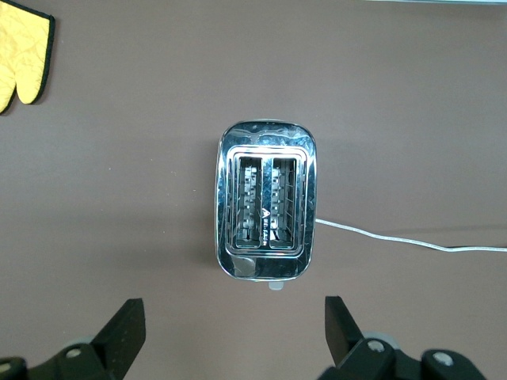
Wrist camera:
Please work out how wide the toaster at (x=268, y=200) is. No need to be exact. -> 6 inches
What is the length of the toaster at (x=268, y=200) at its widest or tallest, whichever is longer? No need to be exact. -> 10 inches
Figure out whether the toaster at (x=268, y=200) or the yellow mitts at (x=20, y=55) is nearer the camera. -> the toaster
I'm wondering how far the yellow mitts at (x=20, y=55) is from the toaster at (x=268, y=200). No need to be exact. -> 23 inches
